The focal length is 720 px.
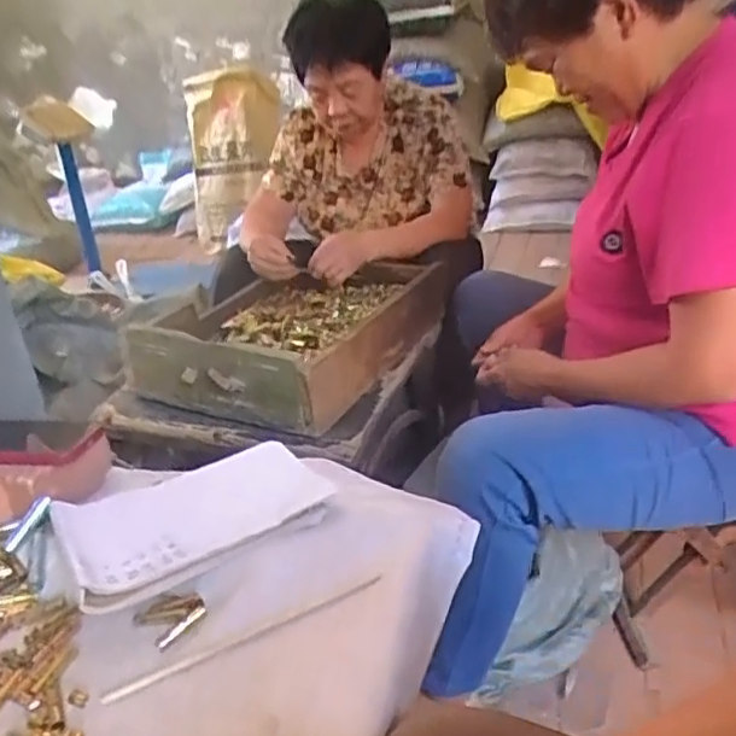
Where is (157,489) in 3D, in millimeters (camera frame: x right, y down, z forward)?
(-183, 105, 623)

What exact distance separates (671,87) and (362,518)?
0.577 metres

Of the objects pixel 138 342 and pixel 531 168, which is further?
pixel 531 168

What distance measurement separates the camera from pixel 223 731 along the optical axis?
42.2 centimetres

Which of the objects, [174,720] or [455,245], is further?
[455,245]

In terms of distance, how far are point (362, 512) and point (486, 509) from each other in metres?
0.258

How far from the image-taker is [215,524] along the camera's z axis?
1.853 ft

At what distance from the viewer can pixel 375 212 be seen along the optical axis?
1.388 metres

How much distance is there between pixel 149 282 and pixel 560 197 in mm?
1509

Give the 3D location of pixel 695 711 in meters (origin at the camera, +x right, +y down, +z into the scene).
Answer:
(0.146, 0.153, 0.319)

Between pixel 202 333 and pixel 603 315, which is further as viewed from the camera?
pixel 202 333

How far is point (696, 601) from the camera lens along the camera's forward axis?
113.2 cm

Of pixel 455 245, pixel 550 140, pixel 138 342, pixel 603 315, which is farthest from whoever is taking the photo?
pixel 550 140

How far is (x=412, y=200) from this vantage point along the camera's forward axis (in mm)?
1443

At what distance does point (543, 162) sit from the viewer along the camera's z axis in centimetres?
263.1

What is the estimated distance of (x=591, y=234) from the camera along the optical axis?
39.46 inches

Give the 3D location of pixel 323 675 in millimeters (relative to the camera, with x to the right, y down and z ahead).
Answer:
(-27, 187, 436)

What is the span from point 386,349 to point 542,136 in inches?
71.49

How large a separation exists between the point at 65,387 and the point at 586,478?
899mm

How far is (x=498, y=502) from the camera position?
2.580 feet

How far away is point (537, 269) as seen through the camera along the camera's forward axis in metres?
2.719

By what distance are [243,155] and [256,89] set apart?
0.317 meters

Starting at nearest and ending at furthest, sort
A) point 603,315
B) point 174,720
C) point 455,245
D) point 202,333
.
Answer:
point 174,720 → point 603,315 → point 202,333 → point 455,245
